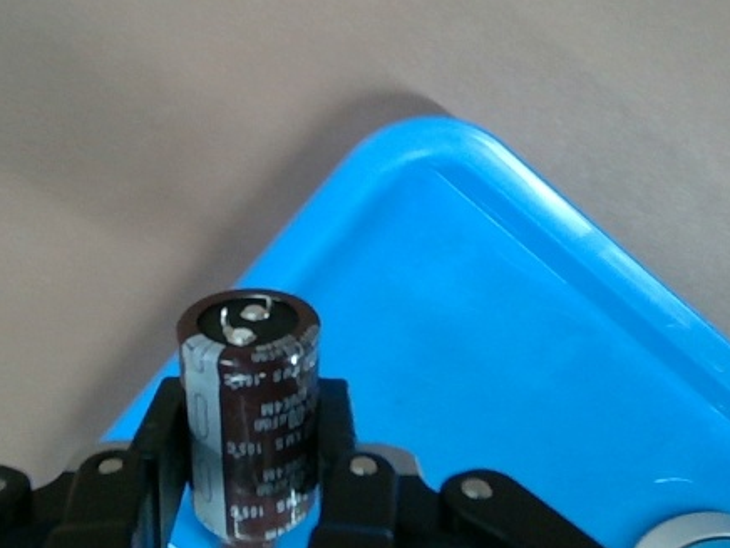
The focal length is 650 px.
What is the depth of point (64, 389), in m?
0.288
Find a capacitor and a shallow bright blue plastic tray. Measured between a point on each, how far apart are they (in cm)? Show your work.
Capacitor: pixel (248, 341), depth: about 13.3 cm
Shallow bright blue plastic tray: pixel (498, 337), depth: about 27.1 cm
Offset in the image plane: about 10.0 cm
Depth offset = 27.1 - 13.3 = 13.8 cm
Distance = sqrt(offset in the image plane^2 + depth offset^2) = sqrt(10.0^2 + 13.8^2) = 17.0 cm
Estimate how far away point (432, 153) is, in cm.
22.1
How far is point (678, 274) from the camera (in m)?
0.264
